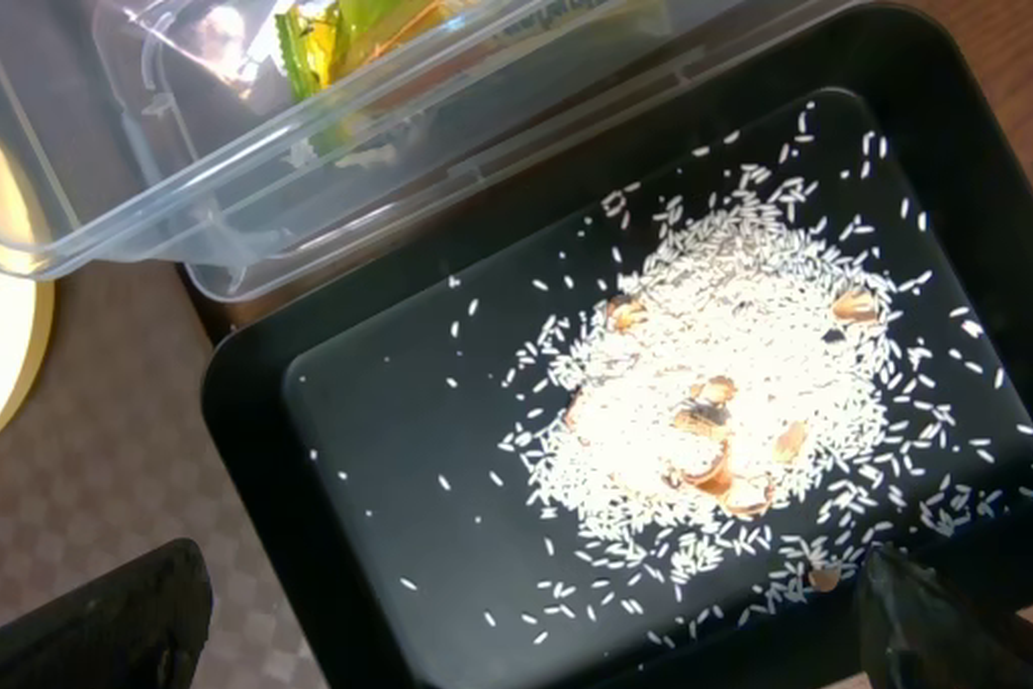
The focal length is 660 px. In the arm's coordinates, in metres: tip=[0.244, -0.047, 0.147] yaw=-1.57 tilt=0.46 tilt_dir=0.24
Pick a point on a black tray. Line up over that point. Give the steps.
Black tray: pixel (308, 390)
Spot straight below the gripper: (573, 460)
Offset right in the picture ~ -0.107 m
Offset up in the picture ~ 0.025 m
Picture right, in the arm's axes = (cos(yaw), sin(yaw)) = (cos(-1.57), sin(-1.57)) = (0.001, -1.000)
Picture up, in the arm's axes = (-sin(yaw), cos(yaw)) = (1.000, 0.001)
Move = offset right * picture right + offset up * picture up = -0.107 * (0.001, -1.000) + 0.025 * (1.000, 0.001) = (0.025, 0.107) m
Goal = tip + move = (0.244, -0.047) + (0.025, 0.107) = (0.269, 0.060) m
Distance to move = sqrt(0.025**2 + 0.107**2) = 0.110 m
Lined up before the move (within 0.02 m)? 0.110 >= 0.02, so no
